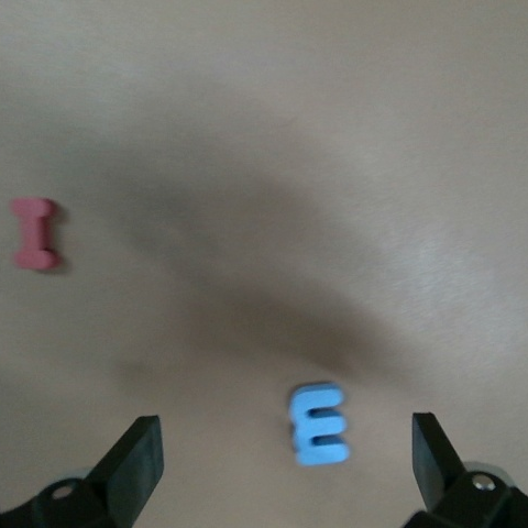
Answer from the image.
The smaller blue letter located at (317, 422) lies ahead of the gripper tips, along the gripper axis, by 3.3 centimetres.
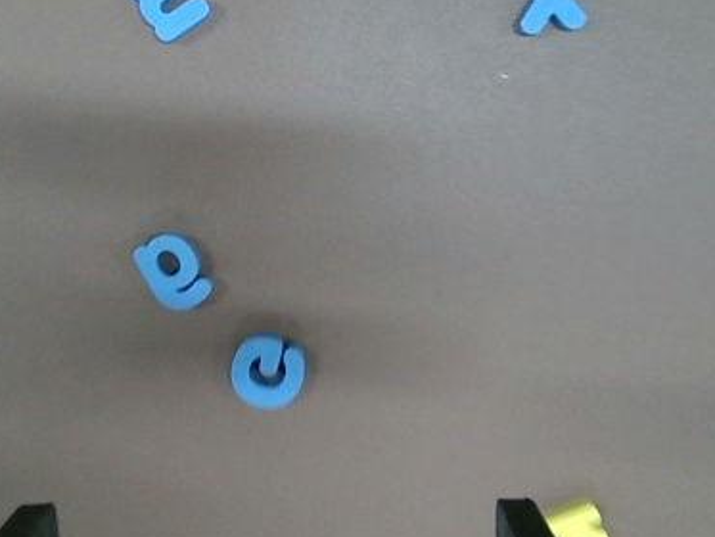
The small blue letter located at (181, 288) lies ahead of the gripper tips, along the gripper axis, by 15.6 centimetres.
